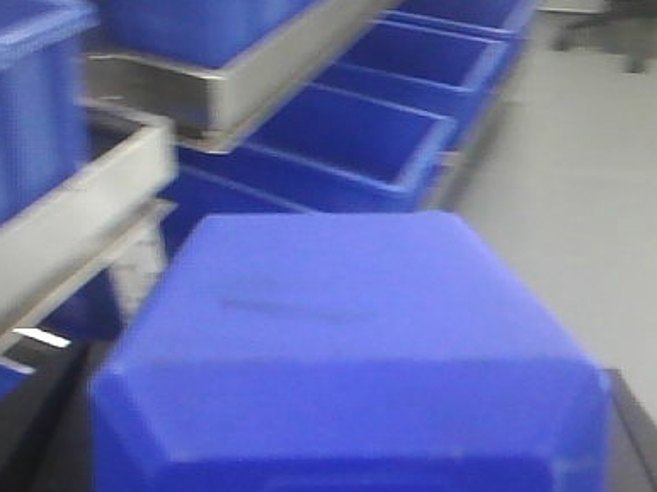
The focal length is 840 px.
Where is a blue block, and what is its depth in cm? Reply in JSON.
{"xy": [351, 436], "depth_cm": 7.1}
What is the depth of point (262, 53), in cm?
106.8
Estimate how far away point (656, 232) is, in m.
2.008
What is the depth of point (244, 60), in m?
1.028
